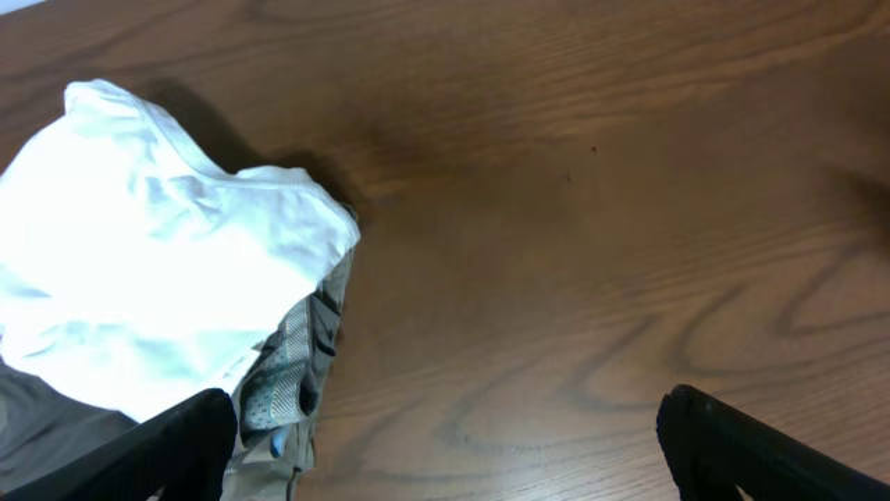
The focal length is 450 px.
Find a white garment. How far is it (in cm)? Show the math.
Position in the image: (164, 252)
Endpoints: (91, 403), (203, 153)
Apparent size = √((203 − 91)² + (403 − 153)²) = 274 px
Actual size ≈ 19.2 cm
Depth = focal length × actual size / apparent size = 450 × 19.2 / 274 = 31.5 cm
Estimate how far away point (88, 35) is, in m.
0.487
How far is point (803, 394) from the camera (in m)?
0.377
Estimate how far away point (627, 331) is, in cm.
39.5
